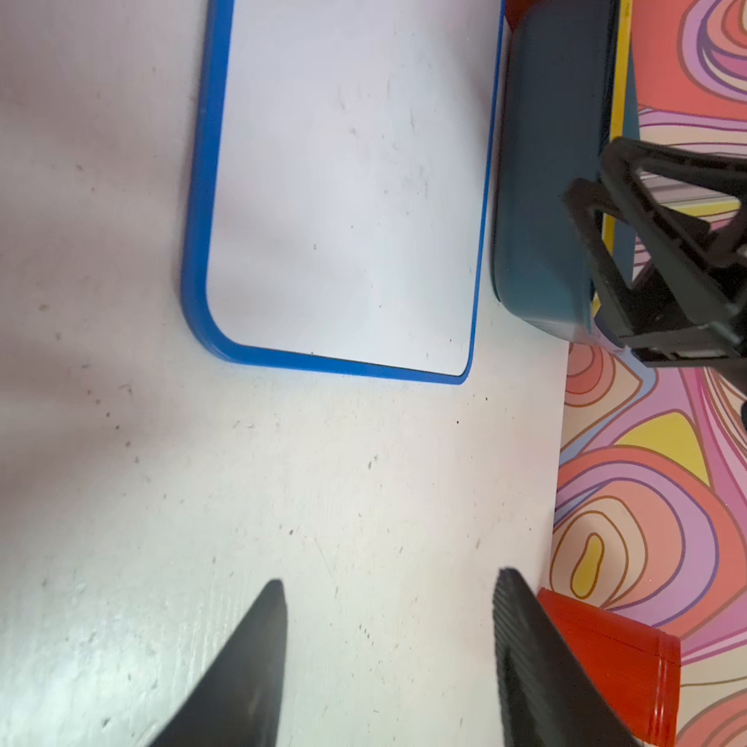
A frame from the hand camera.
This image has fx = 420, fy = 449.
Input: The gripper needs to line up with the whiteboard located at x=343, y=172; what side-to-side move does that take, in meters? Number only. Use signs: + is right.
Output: -0.014
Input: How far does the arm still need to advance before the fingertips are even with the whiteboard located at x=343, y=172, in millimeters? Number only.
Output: 125
